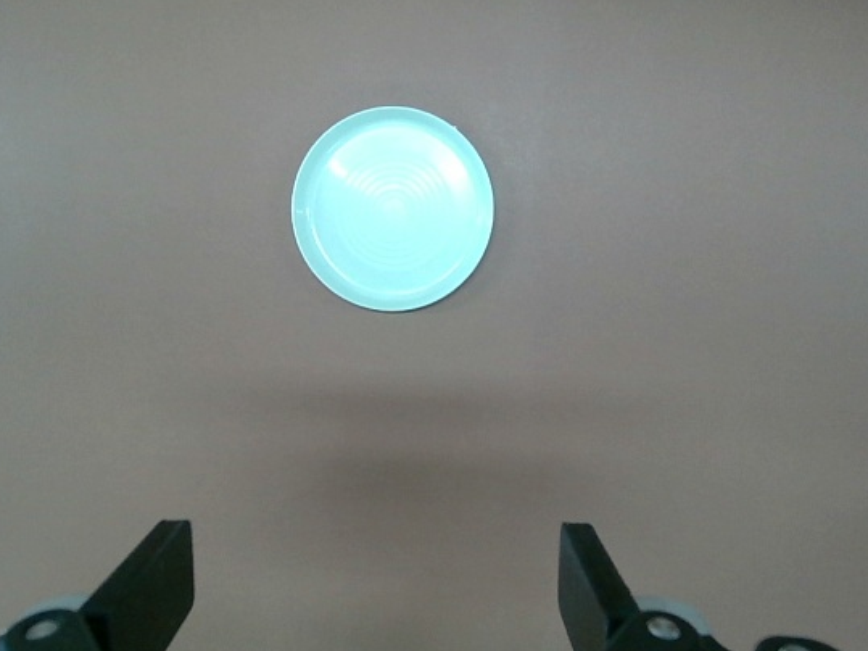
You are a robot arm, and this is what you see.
Q1. I'm curious how wide the plate is. Answer in a sentence.
A1. Side to side, the width of the plate is about 18.7 cm.

